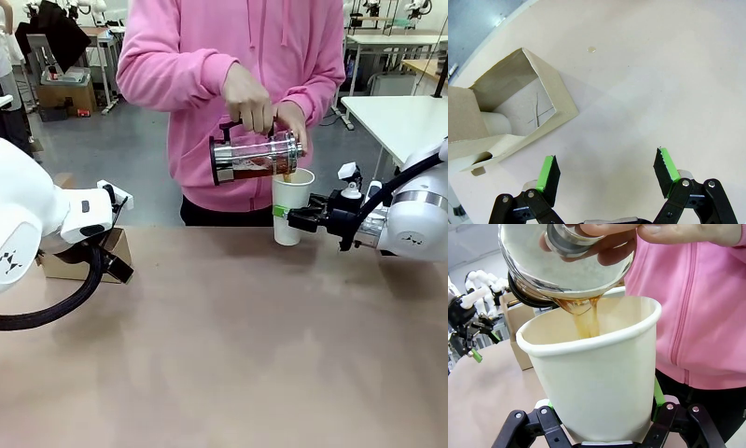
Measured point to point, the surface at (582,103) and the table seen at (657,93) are 11.0 centimetres apart.
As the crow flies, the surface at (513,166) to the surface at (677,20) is 37.5 centimetres.
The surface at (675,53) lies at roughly 23.1 centimetres from the camera.
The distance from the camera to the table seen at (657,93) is 23.3 centimetres.
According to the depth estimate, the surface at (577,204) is 23.8 centimetres from the camera.
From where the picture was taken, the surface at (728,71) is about 21.7 centimetres away.
